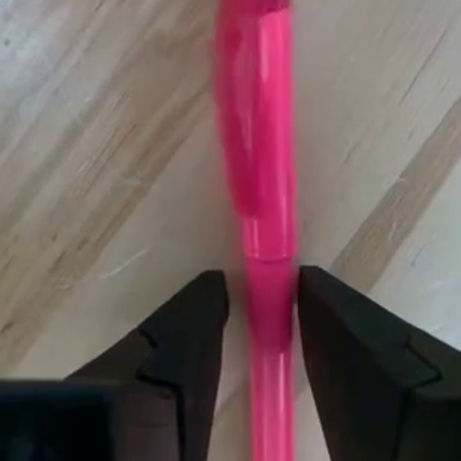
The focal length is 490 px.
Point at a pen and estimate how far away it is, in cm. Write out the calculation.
Pixel: (259, 157)
Endpoints: (233, 210), (296, 208)
Span in pixels = sqrt((296 - 233)^2 + (210 - 208)^2) = 63 px
True span ≈ 1.2 cm
Distance = focal length * true span / span in pixels = 490 * 1.2 / 63 = 9.3 cm
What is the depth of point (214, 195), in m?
0.089
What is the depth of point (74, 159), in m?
0.087
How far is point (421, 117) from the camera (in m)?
0.092
